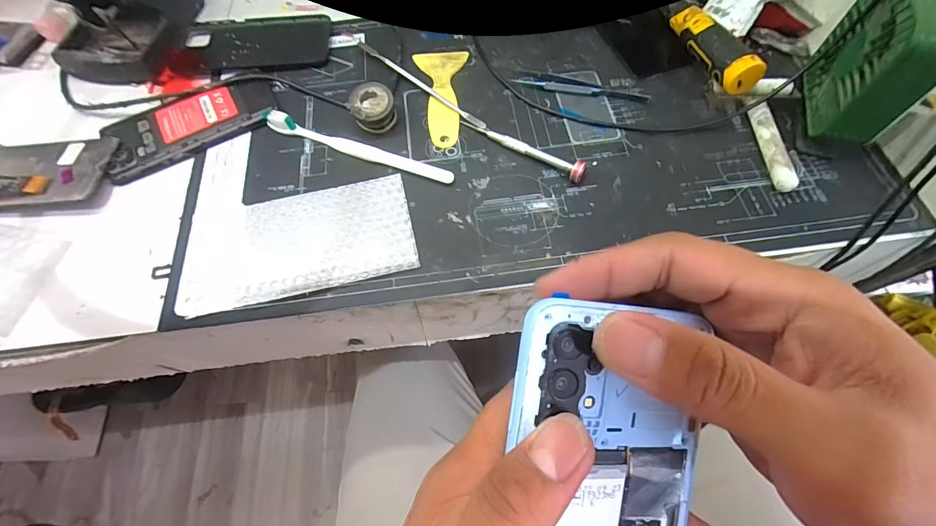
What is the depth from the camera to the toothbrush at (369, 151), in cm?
35.2
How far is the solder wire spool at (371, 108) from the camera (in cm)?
36.3
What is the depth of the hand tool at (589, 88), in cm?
38.3
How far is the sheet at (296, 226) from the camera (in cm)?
33.0
